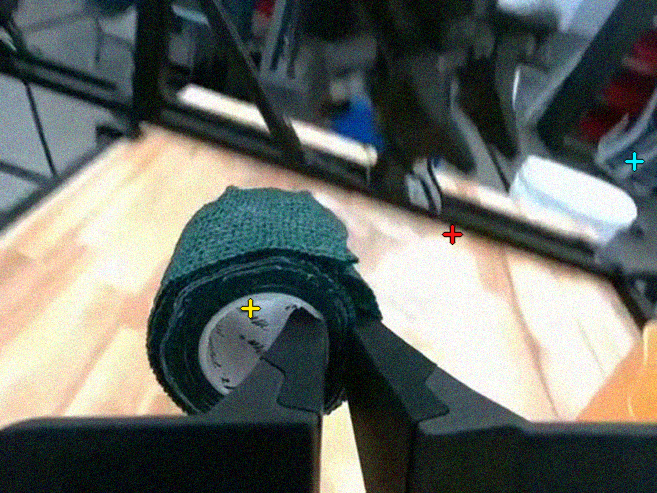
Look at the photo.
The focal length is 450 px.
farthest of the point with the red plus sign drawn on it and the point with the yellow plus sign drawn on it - the point with the red plus sign drawn on it
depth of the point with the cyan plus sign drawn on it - 9.9 feet
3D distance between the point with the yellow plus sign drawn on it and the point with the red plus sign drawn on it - 1.9 feet
